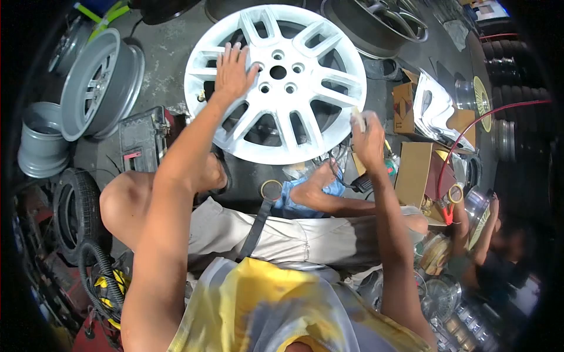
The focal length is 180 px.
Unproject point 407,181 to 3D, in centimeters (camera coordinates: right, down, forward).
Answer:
(53.9, -1.0, 67.6)

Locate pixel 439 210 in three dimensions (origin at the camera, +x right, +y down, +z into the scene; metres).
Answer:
(0.874, 0.155, 0.746)

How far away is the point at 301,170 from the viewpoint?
71.3 cm

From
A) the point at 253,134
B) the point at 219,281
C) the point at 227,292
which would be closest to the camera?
the point at 227,292

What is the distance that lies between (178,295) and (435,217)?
1158 mm

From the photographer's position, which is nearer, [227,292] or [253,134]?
[227,292]

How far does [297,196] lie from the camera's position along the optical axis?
2.173 feet

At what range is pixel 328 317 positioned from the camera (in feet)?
0.58

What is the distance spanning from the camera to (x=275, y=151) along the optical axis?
46.3 cm

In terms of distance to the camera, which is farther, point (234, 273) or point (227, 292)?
point (234, 273)

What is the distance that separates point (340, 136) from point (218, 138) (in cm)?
32.6

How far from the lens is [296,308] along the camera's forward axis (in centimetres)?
19.4

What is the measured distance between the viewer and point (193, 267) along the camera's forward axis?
0.28m

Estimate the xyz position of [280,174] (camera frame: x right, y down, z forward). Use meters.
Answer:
(-0.026, -0.035, 0.704)

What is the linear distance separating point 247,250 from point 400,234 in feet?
1.04

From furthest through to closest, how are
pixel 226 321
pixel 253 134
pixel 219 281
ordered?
pixel 253 134 > pixel 219 281 > pixel 226 321

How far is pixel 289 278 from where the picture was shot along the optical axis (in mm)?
303

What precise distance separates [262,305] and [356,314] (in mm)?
171

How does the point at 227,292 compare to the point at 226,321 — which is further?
the point at 227,292

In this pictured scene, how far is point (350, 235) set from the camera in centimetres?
39.2

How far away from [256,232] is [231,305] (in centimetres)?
18.8

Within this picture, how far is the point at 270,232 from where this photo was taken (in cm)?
38.8

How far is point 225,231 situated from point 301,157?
0.26m
